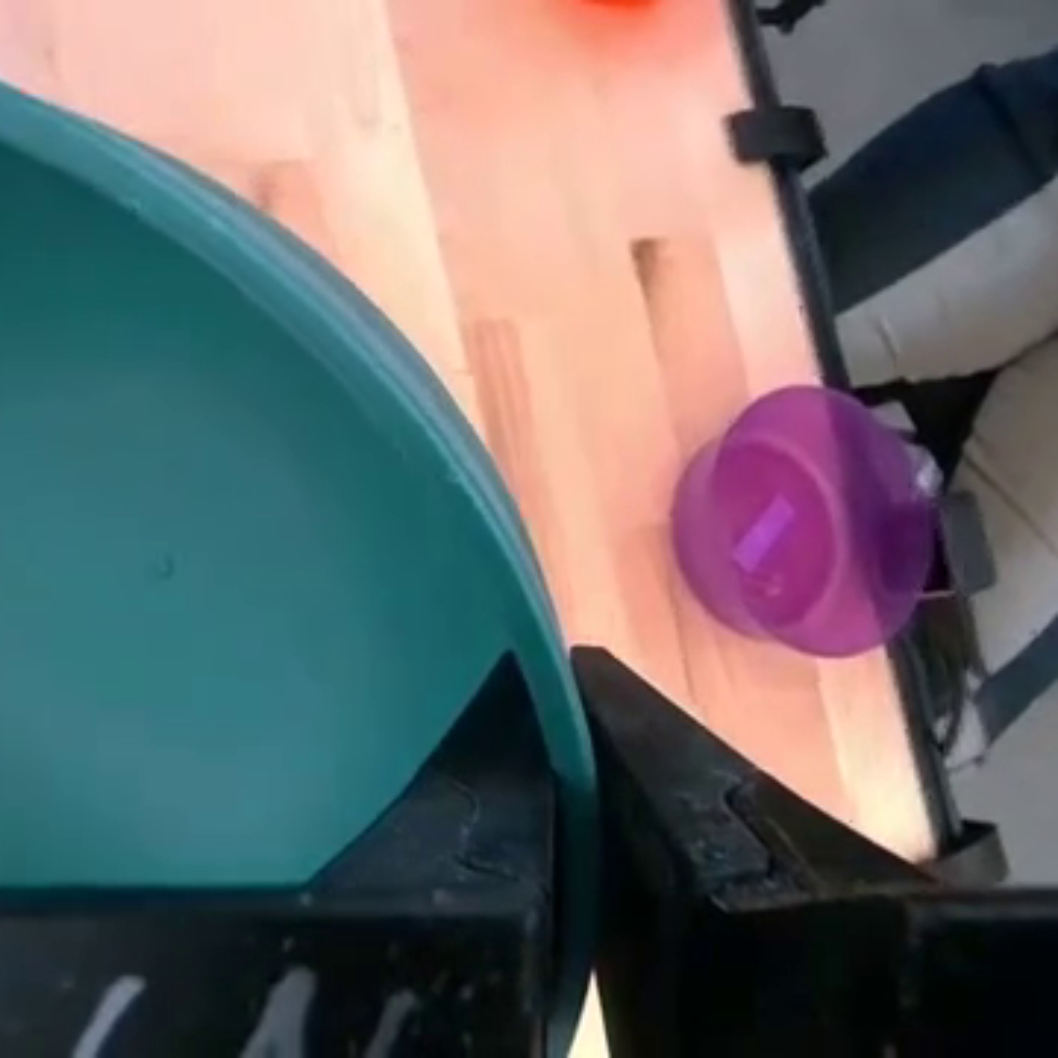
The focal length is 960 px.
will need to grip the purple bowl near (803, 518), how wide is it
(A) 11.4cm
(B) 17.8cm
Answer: A
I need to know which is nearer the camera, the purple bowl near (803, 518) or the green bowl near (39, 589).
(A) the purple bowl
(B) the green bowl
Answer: B
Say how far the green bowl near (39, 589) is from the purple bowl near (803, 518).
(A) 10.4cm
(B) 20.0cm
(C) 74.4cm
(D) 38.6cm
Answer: D
